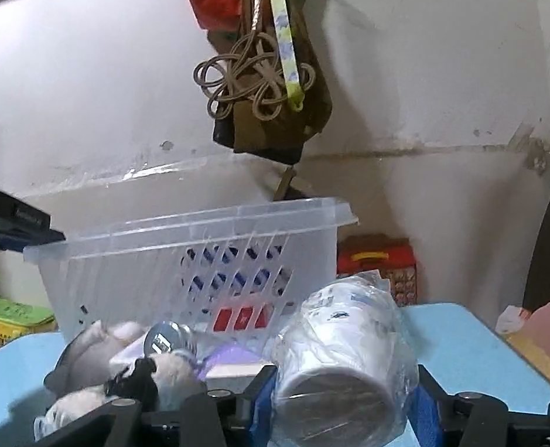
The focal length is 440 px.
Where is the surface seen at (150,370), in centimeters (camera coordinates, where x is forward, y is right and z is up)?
(20.2, -6.3, -7.0)

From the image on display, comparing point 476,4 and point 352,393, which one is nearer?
point 352,393

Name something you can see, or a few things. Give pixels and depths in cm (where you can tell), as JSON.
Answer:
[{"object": "blue table", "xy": [478, 350], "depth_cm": 32.9}, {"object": "plastic-wrapped white cup", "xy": [343, 367], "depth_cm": 10.9}, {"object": "clear plastic basket", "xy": [208, 256]}, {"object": "small round tin", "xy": [167, 341], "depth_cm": 25.2}]

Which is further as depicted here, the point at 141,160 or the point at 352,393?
the point at 141,160

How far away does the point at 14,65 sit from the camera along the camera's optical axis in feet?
3.920

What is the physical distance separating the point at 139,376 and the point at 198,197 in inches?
41.43

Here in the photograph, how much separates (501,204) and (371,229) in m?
0.432

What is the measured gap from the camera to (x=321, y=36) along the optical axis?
1.203 meters

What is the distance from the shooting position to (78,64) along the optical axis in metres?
1.198

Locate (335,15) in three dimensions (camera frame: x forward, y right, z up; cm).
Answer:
(119.8, 15.8, 62.7)

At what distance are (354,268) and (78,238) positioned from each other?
96.3 centimetres

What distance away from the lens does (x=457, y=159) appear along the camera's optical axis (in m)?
1.225

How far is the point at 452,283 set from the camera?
49.14 inches

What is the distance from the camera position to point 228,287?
12.57 inches

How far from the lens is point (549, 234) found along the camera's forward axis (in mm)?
1151

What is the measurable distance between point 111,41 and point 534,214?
143.6 cm

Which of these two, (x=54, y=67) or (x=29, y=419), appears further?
(x=54, y=67)

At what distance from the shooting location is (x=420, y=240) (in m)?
1.241
